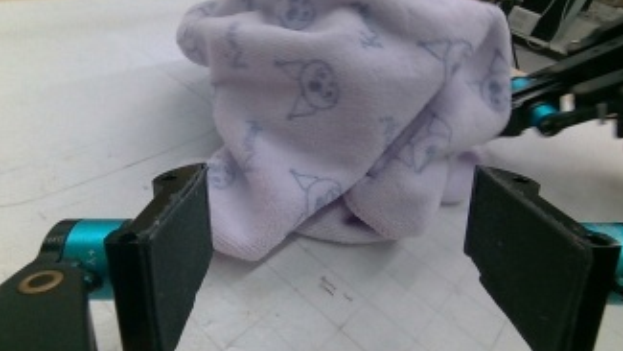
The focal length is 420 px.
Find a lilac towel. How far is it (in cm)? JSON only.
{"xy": [353, 56], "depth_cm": 15.9}
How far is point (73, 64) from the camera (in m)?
0.27
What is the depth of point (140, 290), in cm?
6.8
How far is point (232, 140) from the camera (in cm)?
17.7
